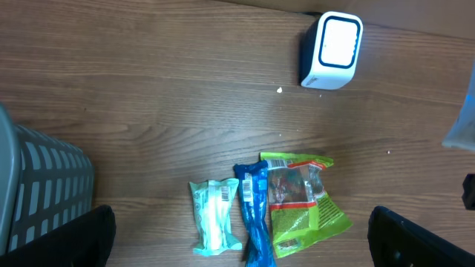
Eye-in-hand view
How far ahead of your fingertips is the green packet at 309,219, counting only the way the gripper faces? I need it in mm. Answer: Still 240 millimeters.
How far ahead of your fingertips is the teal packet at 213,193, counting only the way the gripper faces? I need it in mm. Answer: Still 244 millimeters.
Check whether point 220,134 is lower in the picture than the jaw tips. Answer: No.
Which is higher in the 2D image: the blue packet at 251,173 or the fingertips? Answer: In the 2D image, the blue packet at 251,173 appears higher than the fingertips.
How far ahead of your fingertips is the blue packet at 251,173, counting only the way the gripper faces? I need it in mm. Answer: Still 280 millimeters.
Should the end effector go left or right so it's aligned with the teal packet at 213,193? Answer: left
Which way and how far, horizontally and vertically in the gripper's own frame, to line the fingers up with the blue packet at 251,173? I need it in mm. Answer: The in-plane displacement from the gripper axis to the blue packet at 251,173 amounts to 22 millimeters to the right and 177 millimeters down.
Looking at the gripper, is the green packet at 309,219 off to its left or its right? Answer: Looks like right.
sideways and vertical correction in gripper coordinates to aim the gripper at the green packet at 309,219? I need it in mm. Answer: Move 123 millimeters to the right and 246 millimeters down.
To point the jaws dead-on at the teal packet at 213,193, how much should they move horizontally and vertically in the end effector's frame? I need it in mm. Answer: The sideways and vertical offset from the gripper's axis to the teal packet at 213,193 is 42 millimeters to the left and 191 millimeters down.
